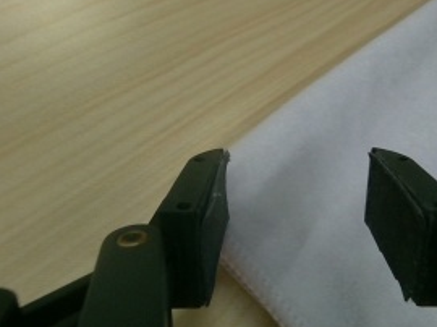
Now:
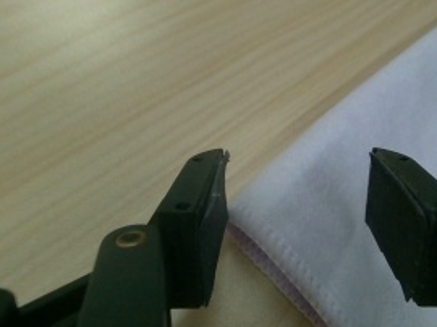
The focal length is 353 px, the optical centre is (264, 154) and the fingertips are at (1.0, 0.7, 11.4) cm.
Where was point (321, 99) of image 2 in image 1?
[278, 94]
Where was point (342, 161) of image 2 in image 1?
[293, 156]
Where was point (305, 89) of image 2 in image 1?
[263, 85]
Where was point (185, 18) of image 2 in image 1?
[147, 12]
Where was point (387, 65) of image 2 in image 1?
[343, 63]
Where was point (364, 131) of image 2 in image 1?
[316, 126]
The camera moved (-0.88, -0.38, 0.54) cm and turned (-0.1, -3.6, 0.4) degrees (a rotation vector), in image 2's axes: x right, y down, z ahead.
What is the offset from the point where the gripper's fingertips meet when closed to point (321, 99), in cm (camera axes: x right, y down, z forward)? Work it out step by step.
Same point in image 1: (278, 94)
Lens distortion: small
Corrected for the turn = (278, 94) rotated by (0.1, 3.6, -0.4) degrees = (300, 93)
Disparity in x = 300 - 321 = -21 px
Pixels from centre = 300 - 264 = 36 px
Depth = (focal length · move right - pixels from centre · move ahead) / disparity = (353 · (-0.88) - 36 · 0.54) / (-21) = (-310.64 - 19.44) / (-21) = -330.08 / (-21) = 15.7 cm
Right of the camera = (x - centre x) · depth / focal length = (321 - 264) · 15.7 / 353 = 2.5 cm
Down from the camera = (y - centre y) · depth / focal length = (99 - 154) · 15.7 / 353 = -2.4 cm
From the fingertips = (right, down, depth) - fingertips = (2.5, -2.4, 15.7) - (1.0, 0.7, 11.4) = (1.5, -3.1, 4.3) cm
Would closing now pinch that exact spot? no
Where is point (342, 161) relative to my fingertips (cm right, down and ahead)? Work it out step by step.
Same point in image 1: (293, 156)
Lens distortion: small
Corrected for the turn = (293, 156) rotated by (0.1, 3.6, -0.4) degrees = (315, 155)
Disparity in x = 315 - 342 = -27 px
Pixels from centre = 315 - 264 = 51 px
Depth = (focal length · move right - pixels from centre · move ahead) / disparity = (353 · (-0.88) - 51 · 0.54) / (-27) = (-310.64 - 27.54) / (-27) = -338.18 / (-27) = 12.5 cm
Right of the camera = (x - centre x) · depth / focal length = (342 - 264) · 12.5 / 353 = 2.8 cm
Down from the camera = (y - centre y) · depth / focal length = (161 - 154) · 12.5 / 353 = 0.2 cm
From the fingertips = (right, down, depth) - fingertips = (2.8, 0.2, 12.5) - (1.0, 0.7, 11.4) = (1.8, -0.5, 1.1) cm
Would closing now pinch that exact spot? maybe
